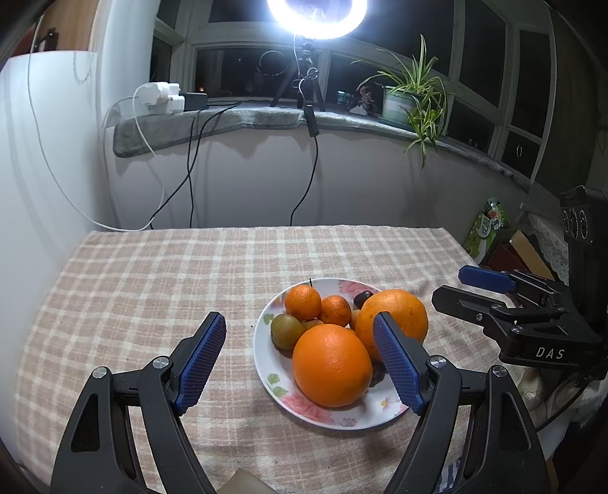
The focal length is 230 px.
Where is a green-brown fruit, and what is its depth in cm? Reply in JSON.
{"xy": [287, 330], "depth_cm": 20.4}
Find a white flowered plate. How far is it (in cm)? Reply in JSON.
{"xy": [266, 361], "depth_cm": 19.2}
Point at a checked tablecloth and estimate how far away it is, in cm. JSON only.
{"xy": [152, 289], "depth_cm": 26.9}
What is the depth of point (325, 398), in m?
0.15
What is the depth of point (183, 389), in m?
0.06
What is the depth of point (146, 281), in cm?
27.7
